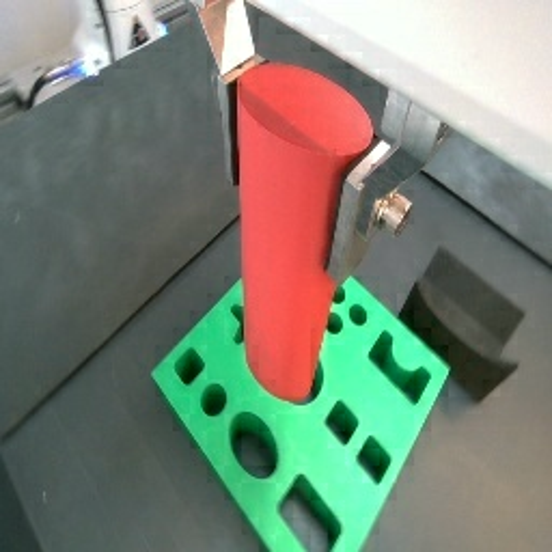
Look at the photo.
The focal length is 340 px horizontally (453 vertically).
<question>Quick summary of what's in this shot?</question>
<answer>A gripper is holding a red cylinder over a green board with variously shaped holes, with a dark curved block lying beside it on a dark grey surface.</answer>
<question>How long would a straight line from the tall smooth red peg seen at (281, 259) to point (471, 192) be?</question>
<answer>around 54.2 centimeters</answer>
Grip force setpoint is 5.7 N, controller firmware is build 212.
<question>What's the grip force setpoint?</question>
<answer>5.7 N</answer>
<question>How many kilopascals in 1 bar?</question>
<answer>100 kPa</answer>
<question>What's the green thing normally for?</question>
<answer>It takes pieces that fit into its matching holes.</answer>
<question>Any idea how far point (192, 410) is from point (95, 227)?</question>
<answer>around 21.2 centimeters</answer>
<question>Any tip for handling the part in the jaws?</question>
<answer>Keep it upright and lower it gently.</answer>
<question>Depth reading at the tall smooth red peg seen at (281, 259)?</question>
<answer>around 15.1 centimeters</answer>
